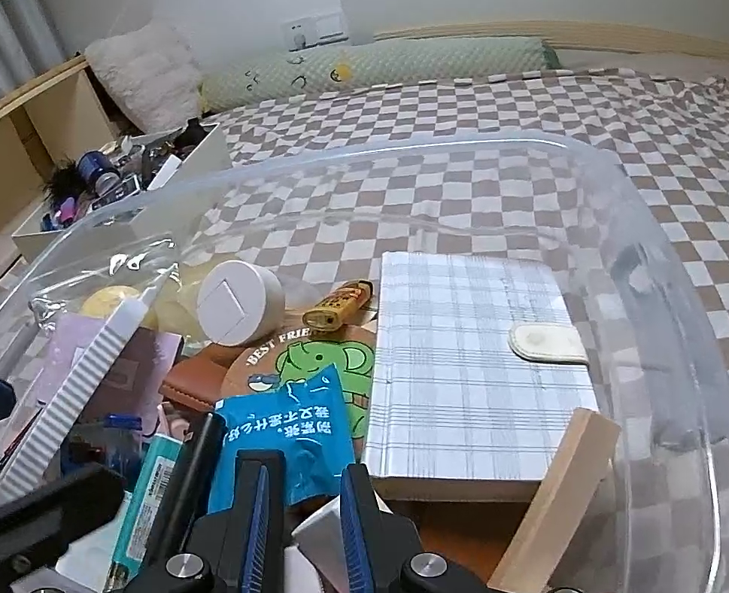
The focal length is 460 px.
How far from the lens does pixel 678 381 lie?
0.123 m

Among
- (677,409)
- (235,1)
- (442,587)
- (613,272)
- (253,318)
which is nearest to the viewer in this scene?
(442,587)

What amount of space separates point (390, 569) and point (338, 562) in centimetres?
8.4

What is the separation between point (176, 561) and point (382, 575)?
3.8cm

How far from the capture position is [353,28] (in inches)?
43.08

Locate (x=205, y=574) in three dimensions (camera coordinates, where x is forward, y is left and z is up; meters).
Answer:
(0.066, 0.027, -0.048)

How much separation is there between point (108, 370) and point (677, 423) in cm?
26.7

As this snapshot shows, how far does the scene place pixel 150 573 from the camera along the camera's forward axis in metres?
0.065

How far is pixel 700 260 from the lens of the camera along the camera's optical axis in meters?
0.418

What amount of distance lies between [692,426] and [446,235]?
0.185 metres

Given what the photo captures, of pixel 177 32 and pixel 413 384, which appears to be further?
pixel 177 32

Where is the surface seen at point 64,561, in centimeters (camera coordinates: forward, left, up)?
(15.4, 13.6, -11.8)

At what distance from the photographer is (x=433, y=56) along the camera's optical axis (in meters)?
1.000

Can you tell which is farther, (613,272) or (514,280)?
(514,280)

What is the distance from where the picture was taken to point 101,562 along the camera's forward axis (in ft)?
0.519

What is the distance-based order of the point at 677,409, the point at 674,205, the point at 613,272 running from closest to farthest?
the point at 677,409, the point at 613,272, the point at 674,205

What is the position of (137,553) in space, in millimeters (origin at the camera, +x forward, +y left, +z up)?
(155, 93, -106)

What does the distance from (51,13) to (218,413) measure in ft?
5.236

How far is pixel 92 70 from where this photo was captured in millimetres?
895

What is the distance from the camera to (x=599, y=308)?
203mm

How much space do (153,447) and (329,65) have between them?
1093 mm

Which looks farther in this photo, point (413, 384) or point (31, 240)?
point (31, 240)

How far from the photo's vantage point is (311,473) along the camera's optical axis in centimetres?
17.0
